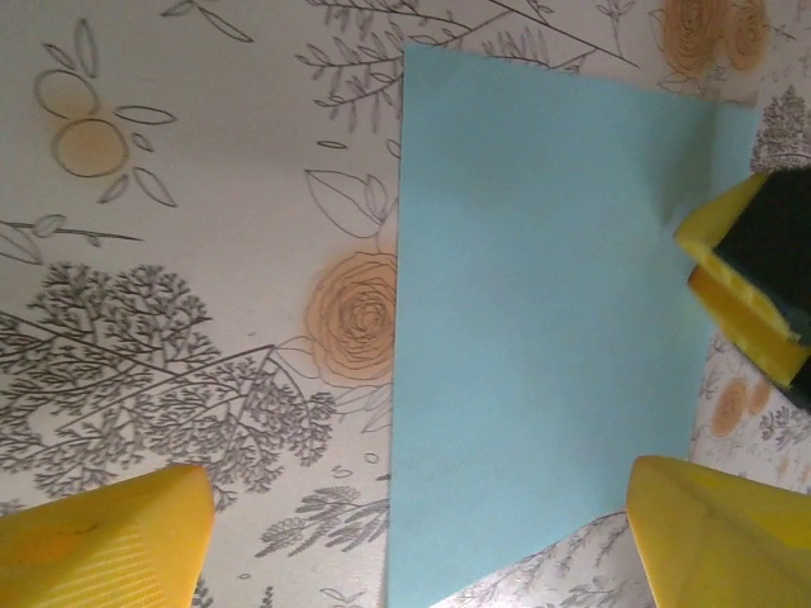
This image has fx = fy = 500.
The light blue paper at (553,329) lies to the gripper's right.
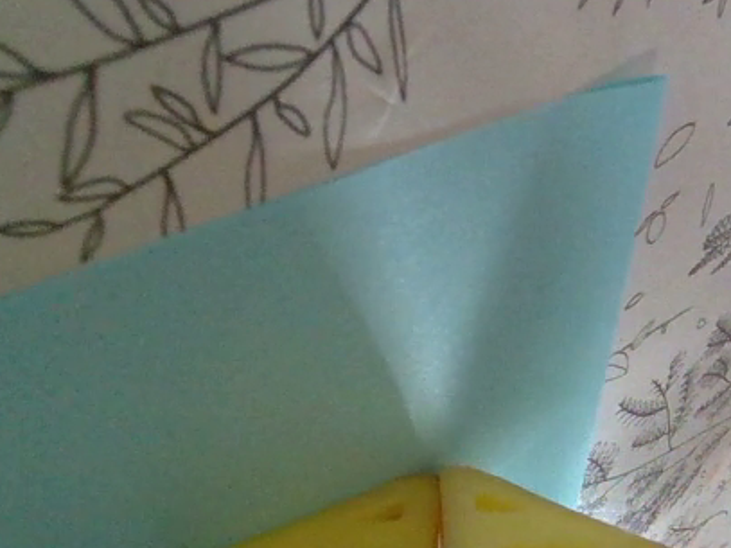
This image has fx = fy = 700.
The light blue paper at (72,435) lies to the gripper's left.
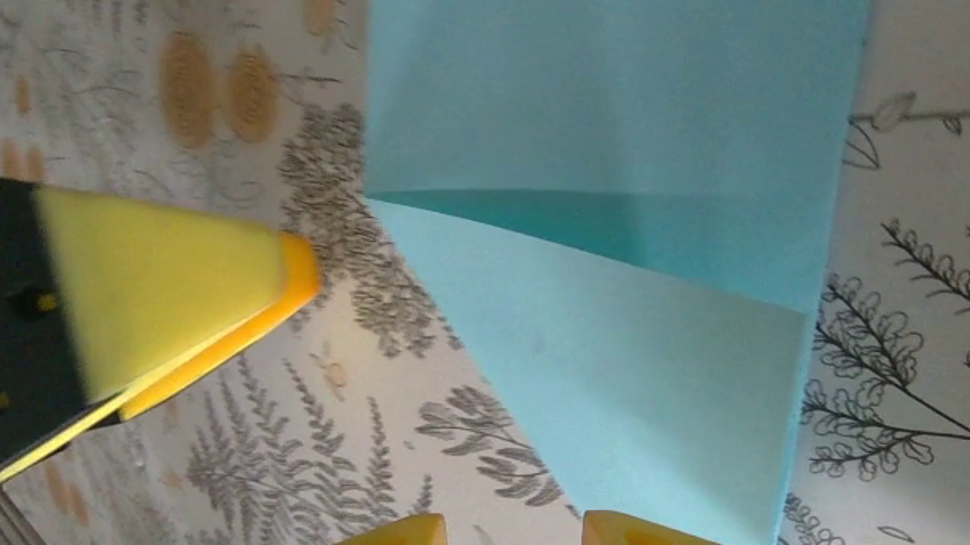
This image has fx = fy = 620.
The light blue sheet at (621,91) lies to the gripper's right.
